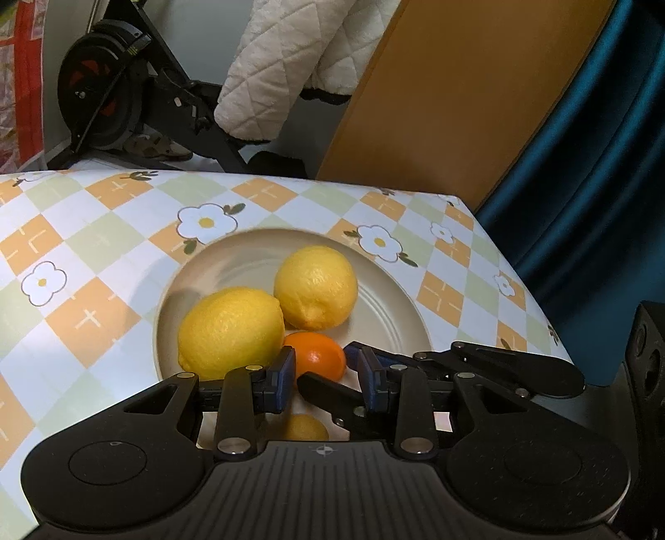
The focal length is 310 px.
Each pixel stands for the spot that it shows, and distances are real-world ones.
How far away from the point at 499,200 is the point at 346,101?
396 mm

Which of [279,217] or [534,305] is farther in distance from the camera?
[534,305]

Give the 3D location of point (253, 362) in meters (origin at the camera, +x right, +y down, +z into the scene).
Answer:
(-0.037, 0.042, 0.154)

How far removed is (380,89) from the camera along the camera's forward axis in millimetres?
428

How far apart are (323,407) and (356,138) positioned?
0.471 m

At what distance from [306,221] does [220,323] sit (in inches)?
7.36

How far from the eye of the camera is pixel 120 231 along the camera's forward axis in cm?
22.4

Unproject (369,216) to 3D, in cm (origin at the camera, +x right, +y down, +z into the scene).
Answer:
(5.3, -7.7, 36.3)

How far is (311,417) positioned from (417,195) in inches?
15.74

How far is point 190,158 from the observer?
3.642ft

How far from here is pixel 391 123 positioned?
0.469m

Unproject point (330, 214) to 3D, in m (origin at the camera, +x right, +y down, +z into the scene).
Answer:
(0.006, -0.074, 0.339)

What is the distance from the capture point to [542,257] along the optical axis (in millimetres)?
471

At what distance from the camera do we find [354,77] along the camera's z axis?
56.2 centimetres

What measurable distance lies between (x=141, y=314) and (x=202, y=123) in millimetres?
787

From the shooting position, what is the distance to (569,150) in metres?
0.390

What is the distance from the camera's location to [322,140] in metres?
1.112

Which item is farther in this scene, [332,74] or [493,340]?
[332,74]

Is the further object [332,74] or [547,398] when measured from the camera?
[332,74]

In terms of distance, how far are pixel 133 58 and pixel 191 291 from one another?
93.0 cm

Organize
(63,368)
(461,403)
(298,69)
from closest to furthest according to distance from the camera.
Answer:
1. (461,403)
2. (63,368)
3. (298,69)

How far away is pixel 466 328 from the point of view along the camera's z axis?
0.983ft

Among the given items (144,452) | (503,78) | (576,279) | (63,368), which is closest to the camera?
(144,452)
